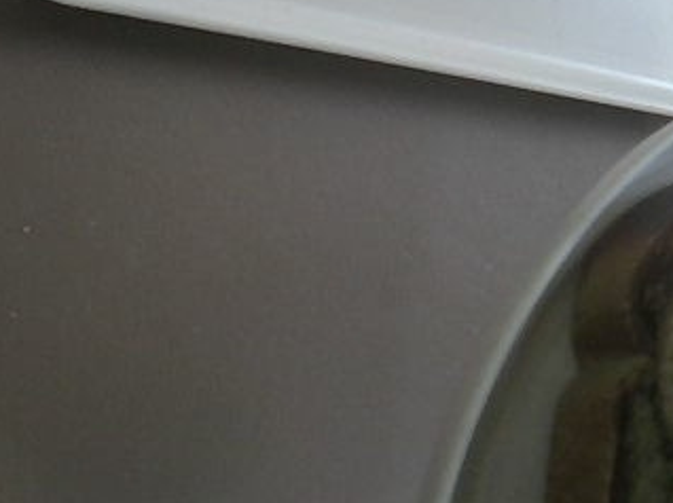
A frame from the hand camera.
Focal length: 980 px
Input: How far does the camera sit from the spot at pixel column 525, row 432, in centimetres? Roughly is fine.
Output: 17 cm.
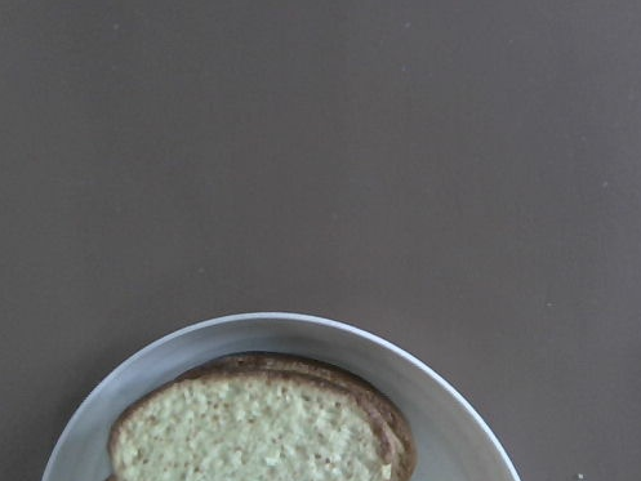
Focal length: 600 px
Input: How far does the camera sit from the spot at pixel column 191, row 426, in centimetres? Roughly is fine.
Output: 21 cm.
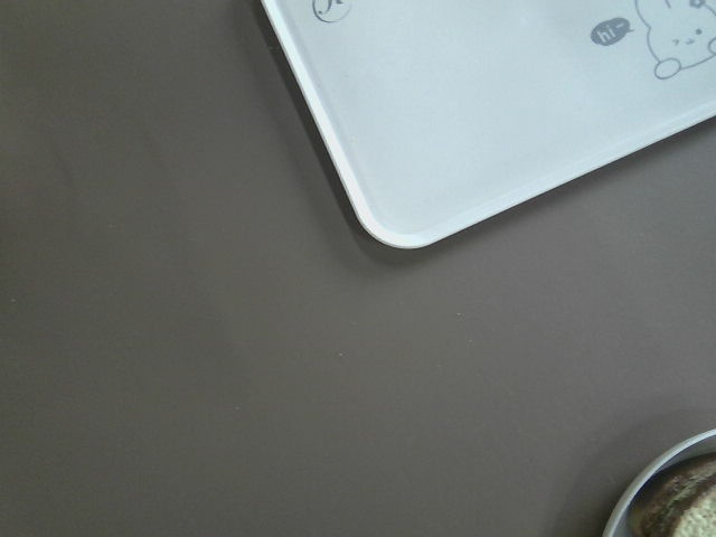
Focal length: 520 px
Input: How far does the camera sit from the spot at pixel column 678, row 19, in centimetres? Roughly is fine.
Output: 36 cm.
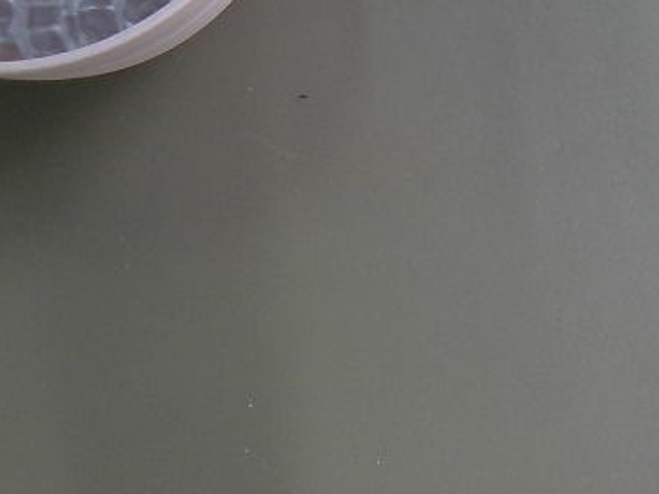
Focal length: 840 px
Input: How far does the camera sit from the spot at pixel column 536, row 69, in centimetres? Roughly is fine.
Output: 35 cm.
